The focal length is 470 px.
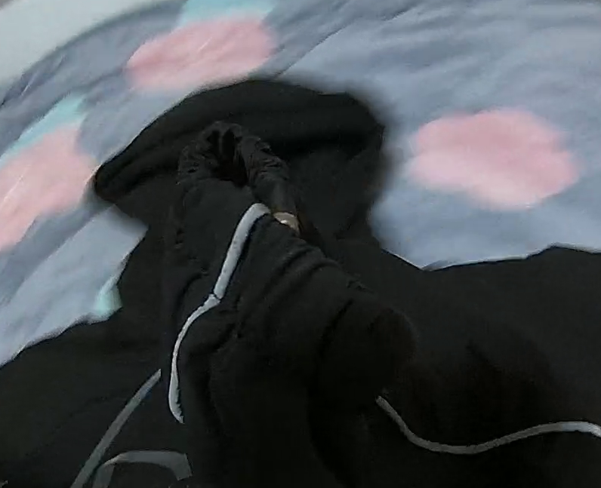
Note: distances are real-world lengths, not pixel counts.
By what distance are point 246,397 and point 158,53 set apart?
0.719 meters

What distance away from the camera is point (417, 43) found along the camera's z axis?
22.41 inches

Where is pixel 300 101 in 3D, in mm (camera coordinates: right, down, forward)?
(2, -133, 424)

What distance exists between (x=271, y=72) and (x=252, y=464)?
23.06 inches

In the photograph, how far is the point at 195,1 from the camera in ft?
2.339

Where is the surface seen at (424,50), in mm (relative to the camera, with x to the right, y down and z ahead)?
(162, -255, 560)

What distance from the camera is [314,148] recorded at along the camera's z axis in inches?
15.88

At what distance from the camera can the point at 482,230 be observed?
0.397m

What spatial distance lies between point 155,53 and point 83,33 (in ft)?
0.605

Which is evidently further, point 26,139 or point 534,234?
point 26,139

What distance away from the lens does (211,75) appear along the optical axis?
2.026 feet

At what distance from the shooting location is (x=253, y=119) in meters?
0.425

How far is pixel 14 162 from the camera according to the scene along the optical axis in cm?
64.5

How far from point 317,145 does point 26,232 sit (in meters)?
0.385

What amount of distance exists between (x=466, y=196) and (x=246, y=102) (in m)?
0.227

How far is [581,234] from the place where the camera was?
36.9 cm

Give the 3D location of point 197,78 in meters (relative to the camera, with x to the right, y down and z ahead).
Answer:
(-0.138, -0.236, 0.622)

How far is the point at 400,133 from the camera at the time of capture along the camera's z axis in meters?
0.491

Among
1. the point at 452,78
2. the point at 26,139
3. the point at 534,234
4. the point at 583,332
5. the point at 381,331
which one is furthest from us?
the point at 26,139

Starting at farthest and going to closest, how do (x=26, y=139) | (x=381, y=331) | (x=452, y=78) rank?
1. (x=26, y=139)
2. (x=452, y=78)
3. (x=381, y=331)

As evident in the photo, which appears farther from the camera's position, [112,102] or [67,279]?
[112,102]

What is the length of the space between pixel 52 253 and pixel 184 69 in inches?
12.85

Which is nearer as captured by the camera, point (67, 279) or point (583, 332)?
point (583, 332)
